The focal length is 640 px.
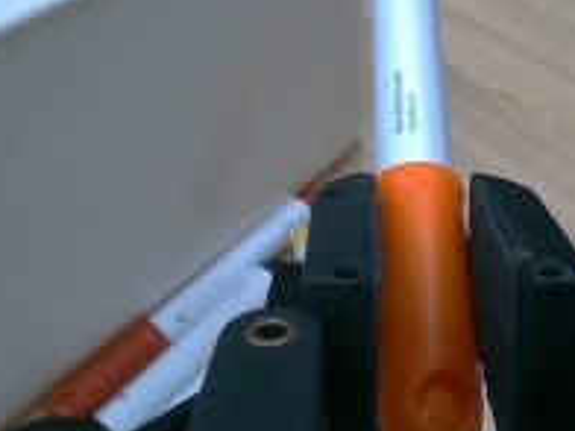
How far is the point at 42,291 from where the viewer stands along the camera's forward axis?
212 millimetres

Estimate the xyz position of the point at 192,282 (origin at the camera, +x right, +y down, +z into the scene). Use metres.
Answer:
(-0.037, 0.027, 0.263)

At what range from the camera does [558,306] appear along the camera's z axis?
6.9 centimetres

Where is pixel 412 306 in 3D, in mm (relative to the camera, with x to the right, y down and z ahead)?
(18, 13, 88)

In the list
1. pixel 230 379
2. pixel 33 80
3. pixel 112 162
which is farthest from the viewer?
pixel 112 162

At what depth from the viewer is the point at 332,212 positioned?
8.8 cm

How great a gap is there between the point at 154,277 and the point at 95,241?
37mm

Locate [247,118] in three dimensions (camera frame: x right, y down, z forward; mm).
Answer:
(-14, -35, 233)

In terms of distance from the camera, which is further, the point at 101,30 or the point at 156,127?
the point at 156,127

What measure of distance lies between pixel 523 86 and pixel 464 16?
0.071 metres

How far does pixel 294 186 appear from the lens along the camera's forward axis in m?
0.285

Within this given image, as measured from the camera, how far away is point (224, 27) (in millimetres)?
196

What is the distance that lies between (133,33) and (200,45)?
0.025 m

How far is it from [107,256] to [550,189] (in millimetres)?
196

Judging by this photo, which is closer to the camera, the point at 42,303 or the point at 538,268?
the point at 538,268

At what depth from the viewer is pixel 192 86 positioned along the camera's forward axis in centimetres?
20.3

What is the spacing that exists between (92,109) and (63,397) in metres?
0.112

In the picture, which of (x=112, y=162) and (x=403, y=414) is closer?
(x=403, y=414)

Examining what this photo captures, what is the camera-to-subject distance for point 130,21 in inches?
6.72

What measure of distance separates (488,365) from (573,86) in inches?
11.47

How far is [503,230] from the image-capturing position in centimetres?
8.1

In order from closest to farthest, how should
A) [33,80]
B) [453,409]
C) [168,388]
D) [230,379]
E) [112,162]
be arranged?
[230,379] < [453,409] < [33,80] < [112,162] < [168,388]

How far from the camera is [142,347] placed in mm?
247
